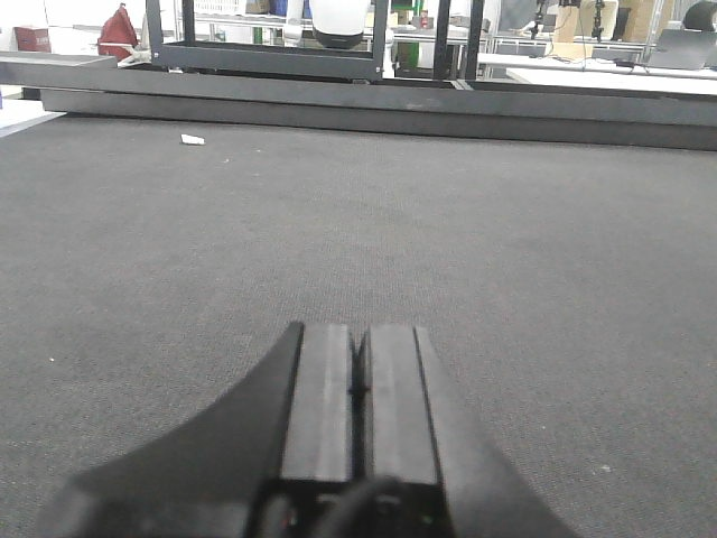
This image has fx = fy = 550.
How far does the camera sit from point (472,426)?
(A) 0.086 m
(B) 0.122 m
A
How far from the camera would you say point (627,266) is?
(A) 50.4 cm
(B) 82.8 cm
A
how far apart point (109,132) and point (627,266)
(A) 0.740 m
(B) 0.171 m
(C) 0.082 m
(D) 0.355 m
A
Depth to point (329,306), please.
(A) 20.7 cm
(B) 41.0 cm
B
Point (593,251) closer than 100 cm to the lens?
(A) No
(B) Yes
B
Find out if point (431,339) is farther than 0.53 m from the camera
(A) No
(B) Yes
A
